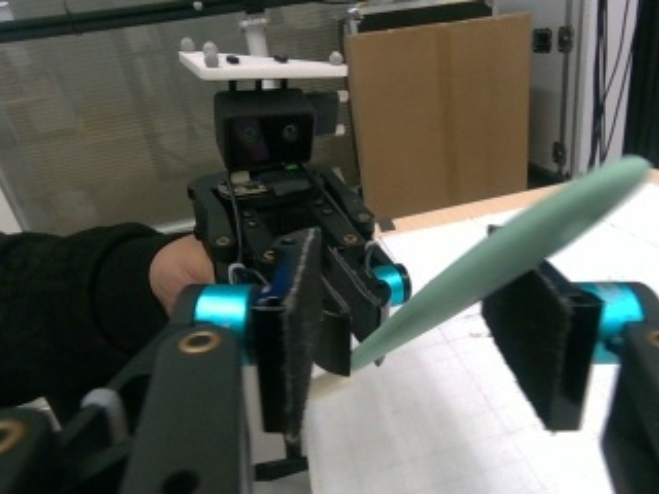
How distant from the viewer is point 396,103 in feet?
5.742

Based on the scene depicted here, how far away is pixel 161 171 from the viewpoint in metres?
2.409

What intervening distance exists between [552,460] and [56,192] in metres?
2.644

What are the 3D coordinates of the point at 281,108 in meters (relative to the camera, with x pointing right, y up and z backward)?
(-0.022, 0.064, -0.207)

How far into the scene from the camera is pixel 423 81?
67.74 inches

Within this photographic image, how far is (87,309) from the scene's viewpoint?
342 millimetres

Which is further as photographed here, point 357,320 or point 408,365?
point 408,365

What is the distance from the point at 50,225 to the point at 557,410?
279.5 cm

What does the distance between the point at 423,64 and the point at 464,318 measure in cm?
154.2

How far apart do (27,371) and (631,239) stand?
572 millimetres

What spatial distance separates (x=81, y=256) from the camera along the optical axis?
0.352m

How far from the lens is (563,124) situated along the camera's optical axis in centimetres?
197.0

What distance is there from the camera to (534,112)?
7.029ft

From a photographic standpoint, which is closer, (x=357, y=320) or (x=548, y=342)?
(x=548, y=342)

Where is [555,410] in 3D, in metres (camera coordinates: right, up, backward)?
(0.041, -0.030, -0.078)

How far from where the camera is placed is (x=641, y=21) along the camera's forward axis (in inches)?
44.90

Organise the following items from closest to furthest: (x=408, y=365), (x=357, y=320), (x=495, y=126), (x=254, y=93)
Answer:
(x=357, y=320) → (x=254, y=93) → (x=408, y=365) → (x=495, y=126)
